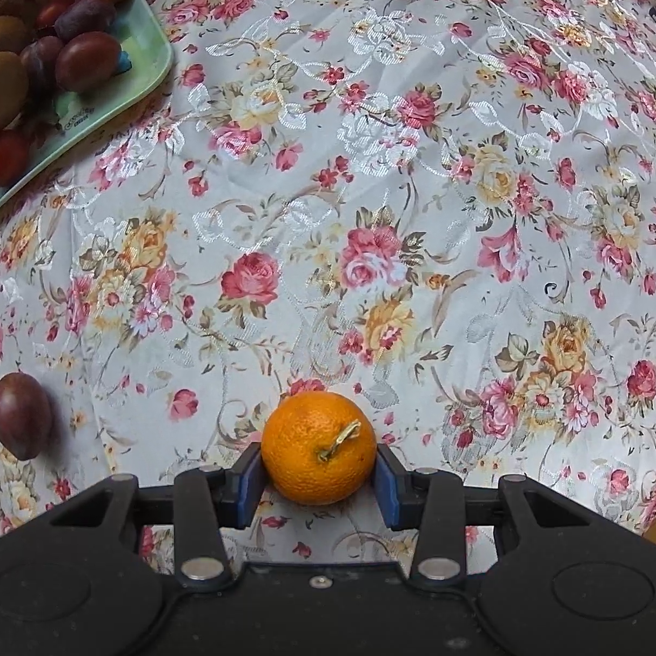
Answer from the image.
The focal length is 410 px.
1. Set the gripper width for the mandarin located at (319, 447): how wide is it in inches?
1.4 inches
